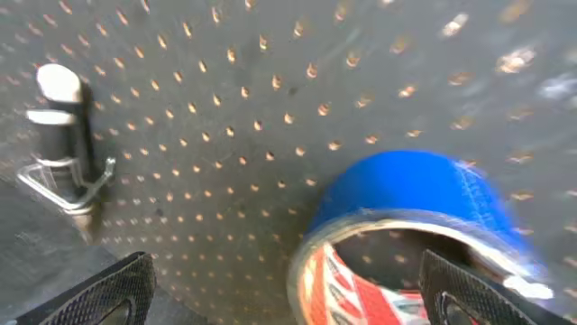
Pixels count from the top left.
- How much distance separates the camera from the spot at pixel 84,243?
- ~11.1 inches
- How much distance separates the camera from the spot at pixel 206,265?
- ~9.1 inches
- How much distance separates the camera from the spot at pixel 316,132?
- ~5.7 inches
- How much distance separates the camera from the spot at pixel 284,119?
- ~5.8 inches
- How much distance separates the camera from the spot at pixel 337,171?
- ~5.9 inches
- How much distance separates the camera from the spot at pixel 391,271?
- ~6.6 inches
